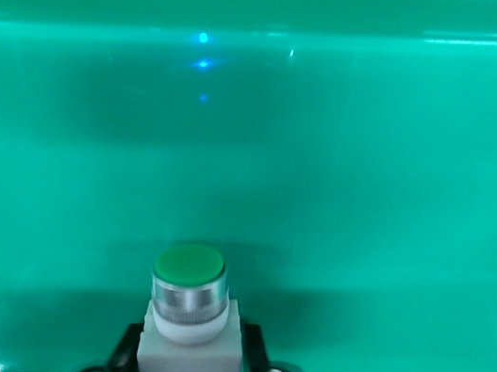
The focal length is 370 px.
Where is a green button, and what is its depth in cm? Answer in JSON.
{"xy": [187, 266], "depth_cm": 12.3}
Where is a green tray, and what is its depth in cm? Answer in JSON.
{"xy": [314, 127], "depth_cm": 12.2}
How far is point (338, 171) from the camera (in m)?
0.13
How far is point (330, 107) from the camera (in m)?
0.12
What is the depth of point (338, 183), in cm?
13.1
